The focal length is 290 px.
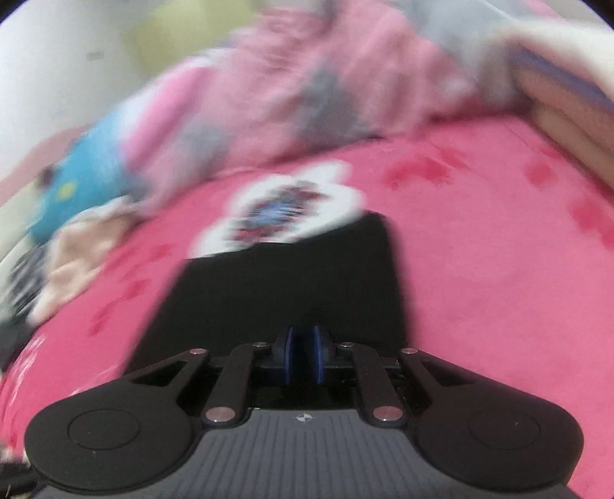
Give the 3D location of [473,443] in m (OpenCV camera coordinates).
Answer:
(0.034, 0.036, 0.041)

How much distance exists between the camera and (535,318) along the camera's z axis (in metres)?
0.120

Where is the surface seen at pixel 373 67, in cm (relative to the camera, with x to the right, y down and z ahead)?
(10.4, -29.6, 34.8)

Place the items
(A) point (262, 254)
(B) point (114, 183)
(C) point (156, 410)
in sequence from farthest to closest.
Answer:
(B) point (114, 183) > (A) point (262, 254) > (C) point (156, 410)

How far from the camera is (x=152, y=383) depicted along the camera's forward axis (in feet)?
0.219

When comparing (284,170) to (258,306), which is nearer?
(258,306)

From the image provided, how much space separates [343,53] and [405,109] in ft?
0.467

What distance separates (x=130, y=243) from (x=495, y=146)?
686 mm

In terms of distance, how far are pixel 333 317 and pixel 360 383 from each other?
9.1 cm

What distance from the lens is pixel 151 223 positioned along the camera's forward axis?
56.7cm

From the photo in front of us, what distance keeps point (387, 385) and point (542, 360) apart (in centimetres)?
10.7

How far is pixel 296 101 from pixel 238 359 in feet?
1.492

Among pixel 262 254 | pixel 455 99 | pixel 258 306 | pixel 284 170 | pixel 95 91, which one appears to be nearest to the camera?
pixel 258 306

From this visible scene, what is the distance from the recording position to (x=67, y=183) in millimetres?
571

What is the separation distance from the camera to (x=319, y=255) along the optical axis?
0.674ft

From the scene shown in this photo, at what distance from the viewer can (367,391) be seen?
0.064m

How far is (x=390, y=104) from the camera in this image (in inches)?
14.32

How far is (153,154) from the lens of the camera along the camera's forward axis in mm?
595

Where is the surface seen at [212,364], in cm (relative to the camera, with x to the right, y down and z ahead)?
(-2.9, 3.2, 8.3)

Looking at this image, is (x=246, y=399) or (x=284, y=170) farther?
(x=284, y=170)

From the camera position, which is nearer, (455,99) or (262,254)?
(262,254)

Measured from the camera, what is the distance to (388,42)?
1.107ft

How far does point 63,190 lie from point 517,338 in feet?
3.098
